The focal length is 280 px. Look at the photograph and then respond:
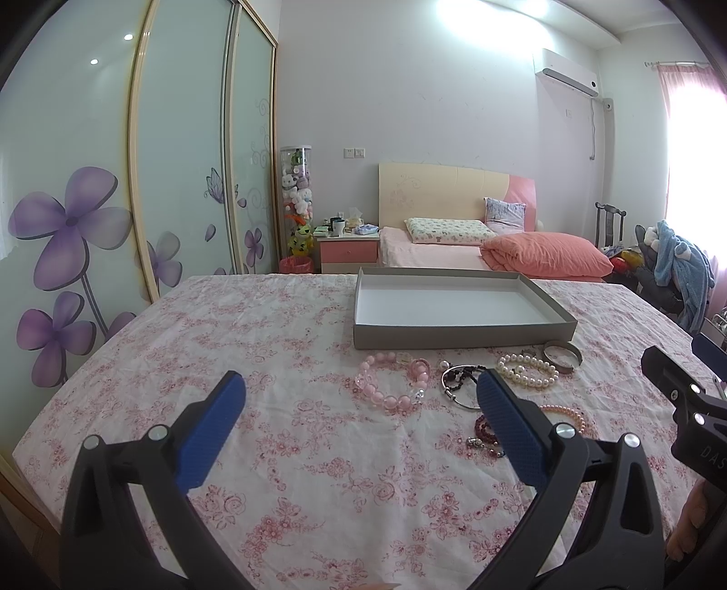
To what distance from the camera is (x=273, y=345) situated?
0.34 metres

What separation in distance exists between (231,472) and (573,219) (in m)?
3.31

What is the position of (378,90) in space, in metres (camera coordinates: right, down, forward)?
(0.132, -1.716, 1.873)

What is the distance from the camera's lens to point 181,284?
53.6cm

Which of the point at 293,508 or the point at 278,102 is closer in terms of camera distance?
the point at 293,508

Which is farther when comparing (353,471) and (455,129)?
(455,129)

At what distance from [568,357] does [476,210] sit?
220.7 centimetres

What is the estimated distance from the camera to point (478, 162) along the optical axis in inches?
83.19

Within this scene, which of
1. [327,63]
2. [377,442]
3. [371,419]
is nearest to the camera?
[377,442]

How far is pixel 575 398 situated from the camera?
23.1 cm

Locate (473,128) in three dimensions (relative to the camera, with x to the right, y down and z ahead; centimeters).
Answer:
(96.9, -147.0, 198.3)

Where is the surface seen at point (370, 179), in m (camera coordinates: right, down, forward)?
(0.068, -0.983, 2.203)

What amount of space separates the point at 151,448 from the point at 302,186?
2.22 metres

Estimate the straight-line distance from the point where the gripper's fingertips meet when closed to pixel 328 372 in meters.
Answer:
0.18

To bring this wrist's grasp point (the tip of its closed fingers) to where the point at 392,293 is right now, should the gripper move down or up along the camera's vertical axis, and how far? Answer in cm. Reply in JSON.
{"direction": "up", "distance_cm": 3.8}

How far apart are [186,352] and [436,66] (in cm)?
266.9

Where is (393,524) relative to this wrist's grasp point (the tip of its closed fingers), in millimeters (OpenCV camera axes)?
(21, 122, 13)

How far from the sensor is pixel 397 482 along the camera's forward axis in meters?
0.18

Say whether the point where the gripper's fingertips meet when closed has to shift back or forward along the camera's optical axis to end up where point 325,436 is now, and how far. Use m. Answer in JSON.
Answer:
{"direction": "forward", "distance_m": 0.088}

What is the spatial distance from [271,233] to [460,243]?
4.891 feet

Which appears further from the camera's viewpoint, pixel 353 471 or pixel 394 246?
pixel 394 246

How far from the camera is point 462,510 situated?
5.80 inches

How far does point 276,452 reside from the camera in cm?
19.9

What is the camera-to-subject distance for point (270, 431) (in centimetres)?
21.9

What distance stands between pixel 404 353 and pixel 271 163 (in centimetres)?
223.7

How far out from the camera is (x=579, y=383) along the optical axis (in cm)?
25.0

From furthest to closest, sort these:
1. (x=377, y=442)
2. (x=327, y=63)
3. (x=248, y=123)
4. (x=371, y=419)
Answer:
(x=327, y=63)
(x=248, y=123)
(x=371, y=419)
(x=377, y=442)
